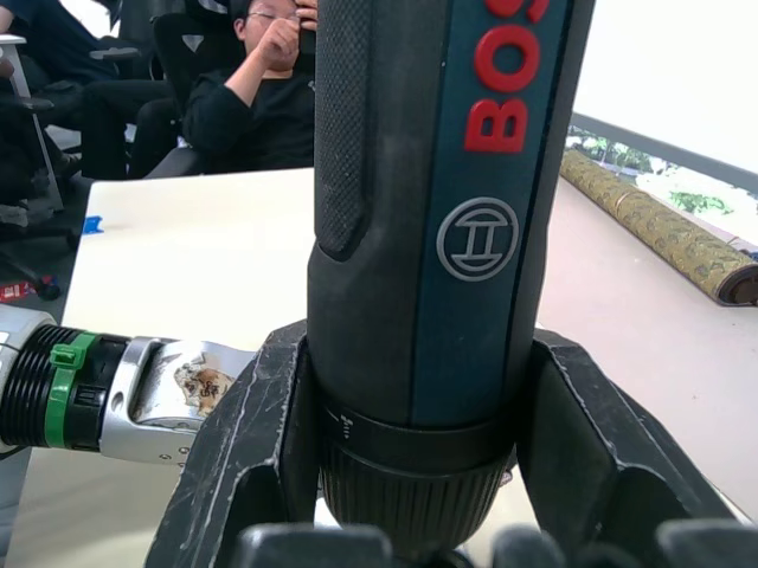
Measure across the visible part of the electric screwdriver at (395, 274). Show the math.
Real size ≈ 3.4 cm
Endpoints: (309, 272), (541, 280)
Size in the image = √((541 − 309)² + (280 − 272)²) = 232 px
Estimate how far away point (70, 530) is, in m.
0.237
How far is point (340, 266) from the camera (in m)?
0.065
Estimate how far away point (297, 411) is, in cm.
6.4
